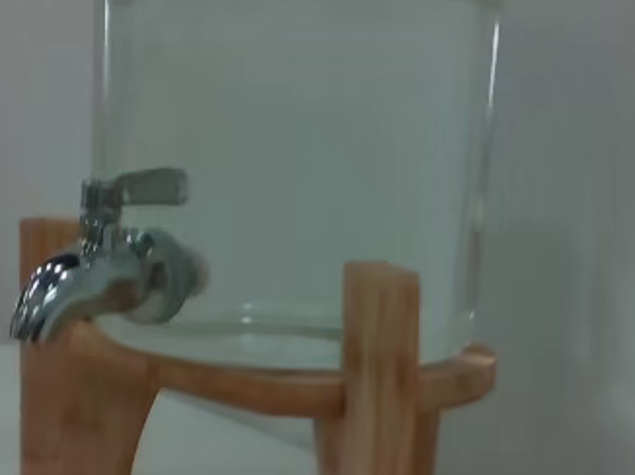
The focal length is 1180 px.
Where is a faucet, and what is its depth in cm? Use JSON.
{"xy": [131, 271], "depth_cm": 39.6}
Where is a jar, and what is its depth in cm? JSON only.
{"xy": [297, 24], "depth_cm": 38.7}
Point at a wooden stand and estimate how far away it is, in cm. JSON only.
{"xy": [88, 388], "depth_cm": 47.7}
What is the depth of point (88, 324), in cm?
43.9
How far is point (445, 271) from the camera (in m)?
0.422
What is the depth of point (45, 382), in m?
0.485
